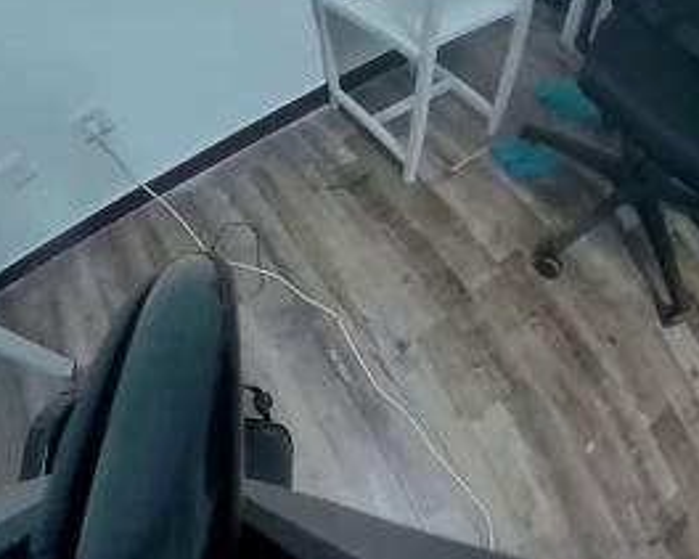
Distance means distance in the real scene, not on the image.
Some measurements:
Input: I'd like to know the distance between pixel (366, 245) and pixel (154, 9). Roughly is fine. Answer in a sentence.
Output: The 3D distance between pixel (366, 245) and pixel (154, 9) comes to 808 mm.
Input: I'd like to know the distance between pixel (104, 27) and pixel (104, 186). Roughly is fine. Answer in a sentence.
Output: The 3D distance between pixel (104, 27) and pixel (104, 186) comes to 494 mm.
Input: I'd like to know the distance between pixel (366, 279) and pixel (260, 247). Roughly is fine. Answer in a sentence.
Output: The 3D distance between pixel (366, 279) and pixel (260, 247) comes to 304 mm.
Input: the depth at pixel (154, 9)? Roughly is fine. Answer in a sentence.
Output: The range from the camera to pixel (154, 9) is 750 mm.
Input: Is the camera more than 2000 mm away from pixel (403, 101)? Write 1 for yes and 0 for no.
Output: 0
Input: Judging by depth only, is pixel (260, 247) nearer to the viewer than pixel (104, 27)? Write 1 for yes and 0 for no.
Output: 0
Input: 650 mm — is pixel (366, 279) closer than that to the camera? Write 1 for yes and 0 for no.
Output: 0
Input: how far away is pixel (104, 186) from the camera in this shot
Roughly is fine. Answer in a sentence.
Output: The camera sees pixel (104, 186) at a depth of 1025 mm.
